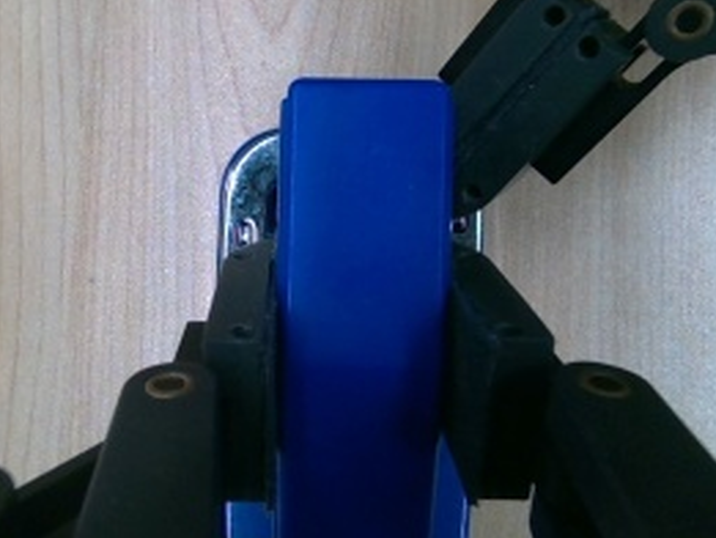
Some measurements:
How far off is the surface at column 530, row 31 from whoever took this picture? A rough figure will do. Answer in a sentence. The surface at column 530, row 31 appears at a camera distance of 9 cm.
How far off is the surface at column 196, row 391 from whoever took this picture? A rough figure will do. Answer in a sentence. The surface at column 196, row 391 appears at a camera distance of 6 cm.
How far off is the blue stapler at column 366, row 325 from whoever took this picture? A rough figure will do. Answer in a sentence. The blue stapler at column 366, row 325 appears at a camera distance of 7 cm.
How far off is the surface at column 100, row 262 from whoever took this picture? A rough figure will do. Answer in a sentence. The surface at column 100, row 262 appears at a camera distance of 14 cm.
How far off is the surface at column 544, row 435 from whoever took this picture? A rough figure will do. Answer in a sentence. The surface at column 544, row 435 appears at a camera distance of 7 cm.
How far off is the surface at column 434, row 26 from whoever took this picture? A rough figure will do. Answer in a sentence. The surface at column 434, row 26 appears at a camera distance of 14 cm.
